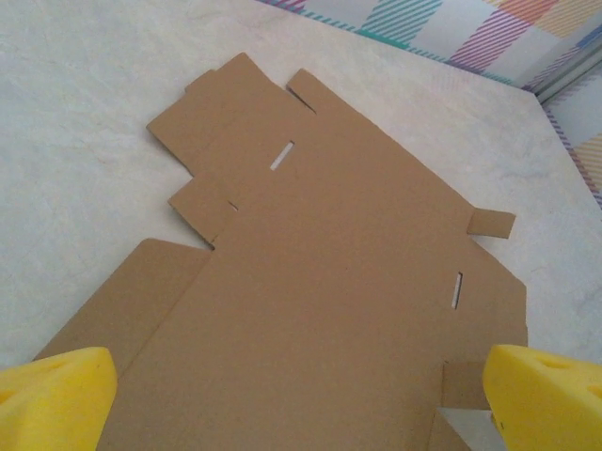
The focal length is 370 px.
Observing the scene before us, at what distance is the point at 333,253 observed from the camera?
11.17 inches

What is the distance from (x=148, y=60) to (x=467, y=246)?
0.332 meters

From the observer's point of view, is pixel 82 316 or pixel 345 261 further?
pixel 345 261

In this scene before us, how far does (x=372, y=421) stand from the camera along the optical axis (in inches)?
9.29

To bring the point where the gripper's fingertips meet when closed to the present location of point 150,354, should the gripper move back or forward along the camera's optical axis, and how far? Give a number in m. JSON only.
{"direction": "forward", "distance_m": 0.102}

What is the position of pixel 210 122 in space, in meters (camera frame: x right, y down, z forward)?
(-0.066, -0.081, 0.286)

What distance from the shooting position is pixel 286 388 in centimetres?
22.0

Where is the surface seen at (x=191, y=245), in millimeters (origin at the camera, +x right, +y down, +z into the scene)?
(-67, 12, 236)

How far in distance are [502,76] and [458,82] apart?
172 mm

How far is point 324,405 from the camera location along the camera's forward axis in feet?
0.743

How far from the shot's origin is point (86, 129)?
0.238 m

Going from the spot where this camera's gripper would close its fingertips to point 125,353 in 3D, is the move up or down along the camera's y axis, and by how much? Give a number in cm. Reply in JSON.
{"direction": "down", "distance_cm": 3.0}

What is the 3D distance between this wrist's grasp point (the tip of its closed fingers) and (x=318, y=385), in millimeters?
152

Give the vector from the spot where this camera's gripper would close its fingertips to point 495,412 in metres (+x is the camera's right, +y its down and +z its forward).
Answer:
(0.048, 0.011, -0.003)

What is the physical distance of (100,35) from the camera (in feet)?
0.907

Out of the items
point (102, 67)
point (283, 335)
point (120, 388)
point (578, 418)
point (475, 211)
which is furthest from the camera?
point (475, 211)

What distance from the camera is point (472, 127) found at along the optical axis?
0.485 metres

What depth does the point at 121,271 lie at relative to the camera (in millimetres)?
204

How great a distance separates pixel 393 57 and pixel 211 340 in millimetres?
420

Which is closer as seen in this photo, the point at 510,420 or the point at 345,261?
the point at 510,420

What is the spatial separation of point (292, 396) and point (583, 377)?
0.573ft

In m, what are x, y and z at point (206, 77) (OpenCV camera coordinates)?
(-0.073, -0.123, 0.302)

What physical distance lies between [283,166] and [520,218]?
1.030 ft

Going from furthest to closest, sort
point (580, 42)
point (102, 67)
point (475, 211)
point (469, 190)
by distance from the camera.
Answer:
point (580, 42) → point (469, 190) → point (475, 211) → point (102, 67)

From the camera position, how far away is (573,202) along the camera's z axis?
52.7cm

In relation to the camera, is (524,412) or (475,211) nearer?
(524,412)

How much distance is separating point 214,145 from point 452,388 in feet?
0.834
